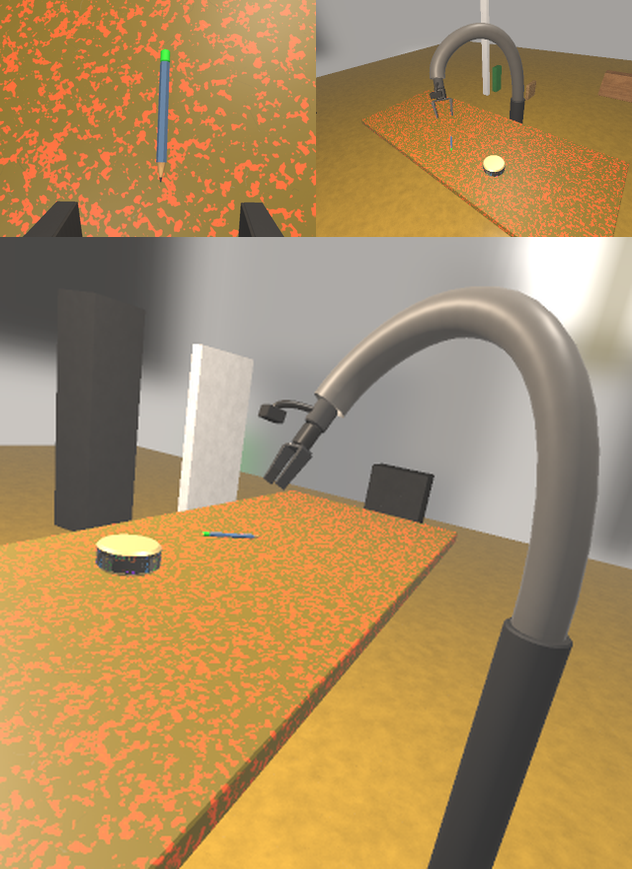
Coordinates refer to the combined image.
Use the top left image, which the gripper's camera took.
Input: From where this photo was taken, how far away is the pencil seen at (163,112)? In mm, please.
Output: 216 mm
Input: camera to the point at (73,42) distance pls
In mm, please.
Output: 253 mm
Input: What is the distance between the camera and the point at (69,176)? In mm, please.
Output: 226 mm
